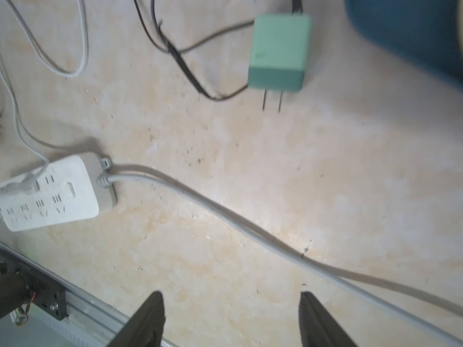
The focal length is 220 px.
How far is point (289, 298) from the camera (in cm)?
22.3
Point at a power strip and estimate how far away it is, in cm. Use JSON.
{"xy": [68, 199], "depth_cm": 28.5}
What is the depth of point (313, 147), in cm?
18.1
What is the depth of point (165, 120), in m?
0.23
